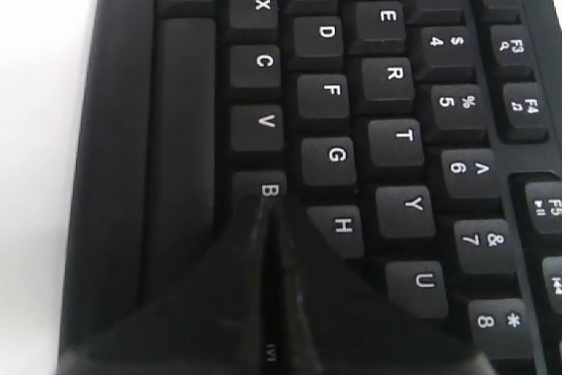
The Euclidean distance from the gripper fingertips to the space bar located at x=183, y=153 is 3.6 cm.
